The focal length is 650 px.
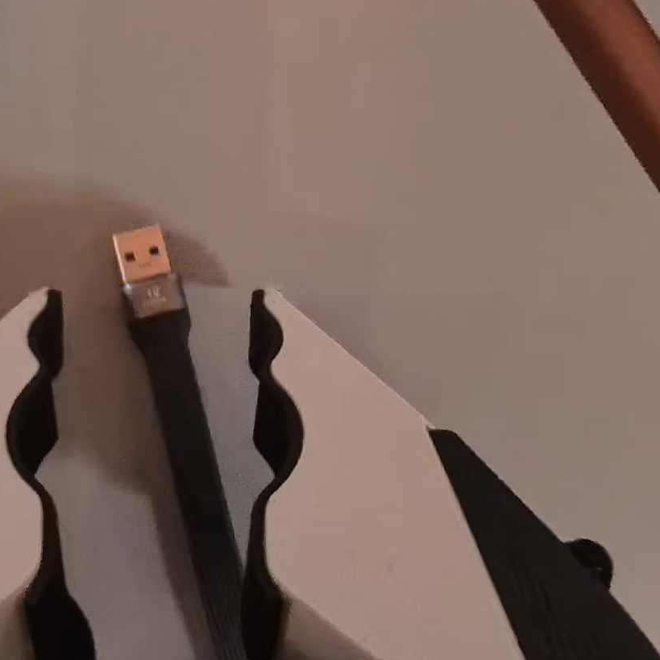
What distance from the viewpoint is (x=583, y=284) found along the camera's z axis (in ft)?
0.59

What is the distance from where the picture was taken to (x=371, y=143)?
0.569 ft

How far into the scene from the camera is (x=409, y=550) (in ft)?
0.26

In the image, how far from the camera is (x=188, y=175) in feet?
0.53
